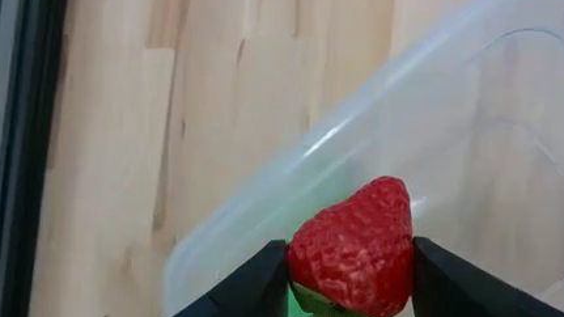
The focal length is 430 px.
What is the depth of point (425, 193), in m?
0.210
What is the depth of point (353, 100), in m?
0.224
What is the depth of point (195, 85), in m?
0.258
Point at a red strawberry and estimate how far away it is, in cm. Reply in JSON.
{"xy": [351, 254], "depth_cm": 9.3}
